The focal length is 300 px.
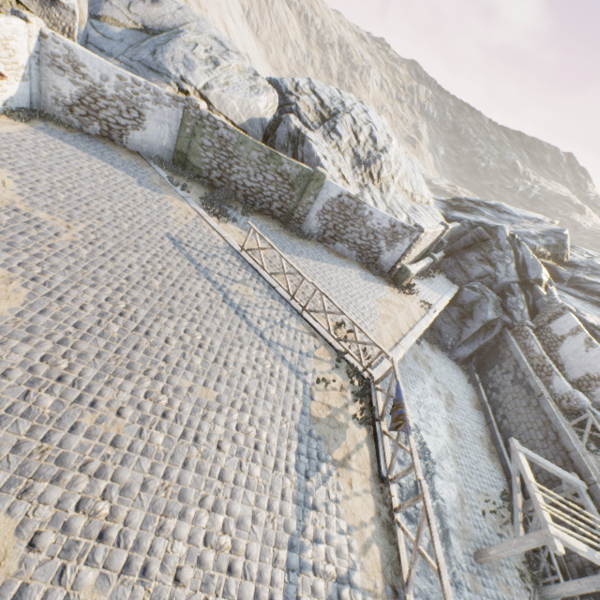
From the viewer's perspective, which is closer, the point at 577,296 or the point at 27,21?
the point at 27,21

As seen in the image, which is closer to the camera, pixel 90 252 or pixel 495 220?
pixel 90 252

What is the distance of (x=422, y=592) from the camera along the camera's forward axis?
8.91 m

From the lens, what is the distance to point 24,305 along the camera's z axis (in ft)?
20.8

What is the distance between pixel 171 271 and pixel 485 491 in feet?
51.1

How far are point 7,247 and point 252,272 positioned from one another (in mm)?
6599

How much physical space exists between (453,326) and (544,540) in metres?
13.5

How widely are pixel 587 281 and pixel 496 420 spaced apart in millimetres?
17499

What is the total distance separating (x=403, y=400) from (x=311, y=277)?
6.63 m

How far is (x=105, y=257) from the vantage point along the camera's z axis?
8383 millimetres

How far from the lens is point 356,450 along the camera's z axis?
7.50 m

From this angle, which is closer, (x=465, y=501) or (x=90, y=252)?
(x=90, y=252)

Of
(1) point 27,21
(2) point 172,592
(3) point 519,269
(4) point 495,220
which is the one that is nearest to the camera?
(2) point 172,592

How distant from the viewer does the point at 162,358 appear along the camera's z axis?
6.91m

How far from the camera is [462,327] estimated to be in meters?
20.7

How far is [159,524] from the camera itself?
476cm

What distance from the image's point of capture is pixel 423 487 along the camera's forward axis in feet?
20.0

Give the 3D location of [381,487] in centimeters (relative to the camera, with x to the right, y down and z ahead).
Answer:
(191, 440, 706)

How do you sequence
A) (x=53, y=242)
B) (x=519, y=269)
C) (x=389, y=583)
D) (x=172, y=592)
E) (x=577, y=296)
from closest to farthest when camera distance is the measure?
(x=172, y=592)
(x=389, y=583)
(x=53, y=242)
(x=519, y=269)
(x=577, y=296)

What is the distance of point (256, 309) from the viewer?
971cm

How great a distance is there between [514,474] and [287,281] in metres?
10.7

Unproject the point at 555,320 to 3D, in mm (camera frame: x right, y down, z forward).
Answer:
(15754, 1243, 18500)

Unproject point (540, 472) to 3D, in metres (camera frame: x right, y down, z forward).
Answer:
(10.69, 7.69, 13.34)
